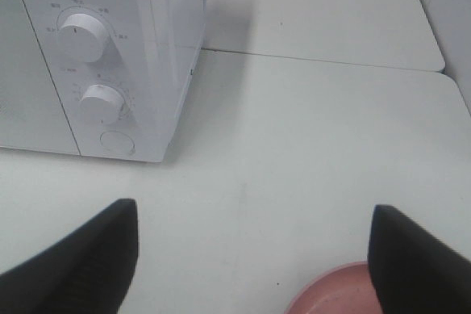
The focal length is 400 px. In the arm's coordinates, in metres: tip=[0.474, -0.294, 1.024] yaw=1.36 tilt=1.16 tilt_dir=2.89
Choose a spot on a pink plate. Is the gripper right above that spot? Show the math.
Pink plate: at (339, 303)
Where the gripper would land: below the picture
Error right in the picture ≈ 0.101 m
Error up in the picture ≈ 0.084 m
Picture right, in the arm's axes = (cos(yaw), sin(yaw)) = (cos(1.36), sin(1.36)) = (0.209, 0.978)
Picture up, in the arm's axes = (-sin(yaw), cos(yaw)) = (-0.978, 0.209)
Move = error right × picture right + error up × picture up = 0.101 × (0.209, 0.978) + 0.084 × (-0.978, 0.209) = (-0.061, 0.116) m
Target = tip + move = (0.474, -0.294) + (-0.061, 0.116) = (0.413, -0.178) m
Length of the move = √((-0.061)² + 0.116²) = 0.131 m
Lined up (within 0.02 m)? 0.131 ≥ 0.02, so no
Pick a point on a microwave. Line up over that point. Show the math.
Microwave: at (102, 23)
Where the gripper would land: below the picture
Error right in the picture ≈ -0.113 m
Error up in the picture ≈ 0.225 m
Picture right, in the arm's axes = (cos(yaw), sin(yaw)) = (cos(1.36), sin(1.36)) = (0.209, 0.978)
Picture up, in the arm's axes = (-sin(yaw), cos(yaw)) = (-0.978, 0.209)
Move = error right × picture right + error up × picture up = -0.113 × (0.209, 0.978) + 0.225 × (-0.978, 0.209) = (-0.244, -0.063) m
Target = tip + move = (0.474, -0.294) + (-0.244, -0.063) = (0.230, -0.357) m
Length of the move = √((-0.244)² + (-0.063)²) = 0.252 m
Lined up already (within 0.02 m)? 0.252 ≥ 0.02, so no
